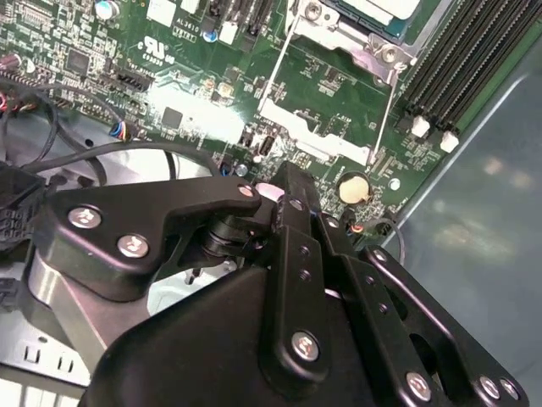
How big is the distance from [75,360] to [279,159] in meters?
0.17

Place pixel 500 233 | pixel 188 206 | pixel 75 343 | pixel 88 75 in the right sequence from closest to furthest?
pixel 75 343
pixel 188 206
pixel 500 233
pixel 88 75

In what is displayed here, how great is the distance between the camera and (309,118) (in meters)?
0.20

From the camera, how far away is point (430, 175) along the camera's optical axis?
0.724ft

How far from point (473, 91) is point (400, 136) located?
0.150 feet

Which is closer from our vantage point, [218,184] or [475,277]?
[218,184]

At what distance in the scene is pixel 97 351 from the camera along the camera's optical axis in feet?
0.20

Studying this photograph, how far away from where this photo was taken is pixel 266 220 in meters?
0.12

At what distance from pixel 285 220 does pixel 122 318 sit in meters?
0.06

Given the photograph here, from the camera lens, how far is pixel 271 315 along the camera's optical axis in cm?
6.9

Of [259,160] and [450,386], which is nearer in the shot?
[450,386]

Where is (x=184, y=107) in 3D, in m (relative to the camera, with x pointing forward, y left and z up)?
(0.203, 0.052, 0.057)

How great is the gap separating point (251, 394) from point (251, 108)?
0.17m

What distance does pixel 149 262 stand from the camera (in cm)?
6.9

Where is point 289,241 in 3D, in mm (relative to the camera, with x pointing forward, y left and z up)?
(93, -5, -11)

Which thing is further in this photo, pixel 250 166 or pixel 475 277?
pixel 250 166

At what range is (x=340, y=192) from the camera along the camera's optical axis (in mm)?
223

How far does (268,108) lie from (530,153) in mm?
128

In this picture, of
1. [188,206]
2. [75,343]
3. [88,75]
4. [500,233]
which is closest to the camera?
[75,343]

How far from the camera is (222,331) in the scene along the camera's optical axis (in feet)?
0.21

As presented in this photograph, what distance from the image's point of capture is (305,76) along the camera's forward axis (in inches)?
7.56

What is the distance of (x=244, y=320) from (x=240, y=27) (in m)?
0.15

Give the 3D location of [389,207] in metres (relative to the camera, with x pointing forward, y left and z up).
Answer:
(0.234, -0.084, -0.004)
